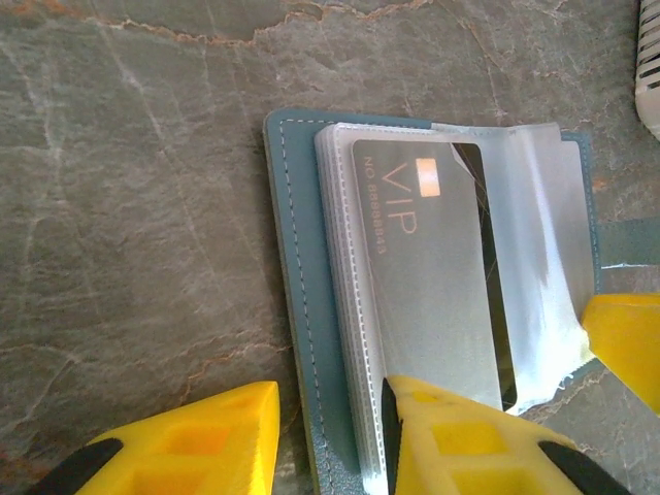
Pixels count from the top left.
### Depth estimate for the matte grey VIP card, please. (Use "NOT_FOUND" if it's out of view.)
The matte grey VIP card sits 11 centimeters from the camera.

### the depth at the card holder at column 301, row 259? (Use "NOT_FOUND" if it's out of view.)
The card holder at column 301, row 259 sits 10 centimeters from the camera.

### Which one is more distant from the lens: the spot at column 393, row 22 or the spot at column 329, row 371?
Of the pair the spot at column 393, row 22 and the spot at column 329, row 371, the one farther out is the spot at column 393, row 22.

